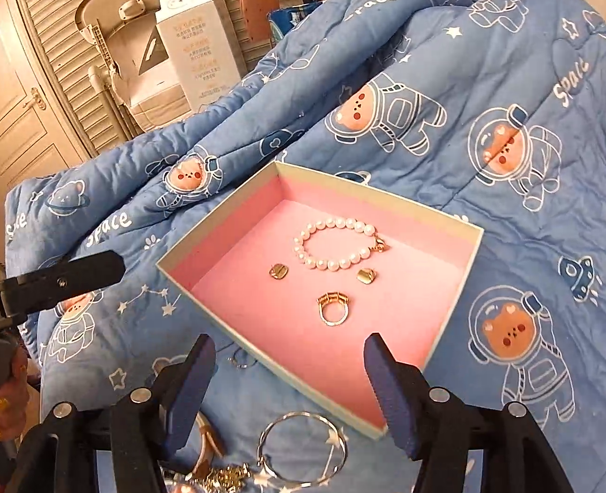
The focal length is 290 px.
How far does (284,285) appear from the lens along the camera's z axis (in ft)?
0.763

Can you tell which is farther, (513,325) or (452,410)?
(513,325)

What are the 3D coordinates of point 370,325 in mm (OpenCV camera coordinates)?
(48, 56, 195)

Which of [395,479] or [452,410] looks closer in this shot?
[452,410]

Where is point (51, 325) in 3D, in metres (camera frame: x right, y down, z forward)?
(-0.296, 0.089, 0.233)

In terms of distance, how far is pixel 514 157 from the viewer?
0.662 ft

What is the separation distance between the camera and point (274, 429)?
0.157 m

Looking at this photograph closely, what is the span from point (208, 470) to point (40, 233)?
31.9 centimetres

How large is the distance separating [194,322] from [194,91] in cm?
45.9

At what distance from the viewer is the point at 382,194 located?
0.215m

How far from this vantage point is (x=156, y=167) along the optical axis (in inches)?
12.00

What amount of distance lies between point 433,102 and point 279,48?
24.3cm

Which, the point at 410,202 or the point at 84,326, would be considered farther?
the point at 84,326

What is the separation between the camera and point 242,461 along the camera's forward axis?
5.63 inches

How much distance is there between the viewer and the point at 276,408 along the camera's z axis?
0.545ft

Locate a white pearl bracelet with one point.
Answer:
(335, 245)

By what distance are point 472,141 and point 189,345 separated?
301 mm

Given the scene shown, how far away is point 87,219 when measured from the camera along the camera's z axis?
27.6 centimetres
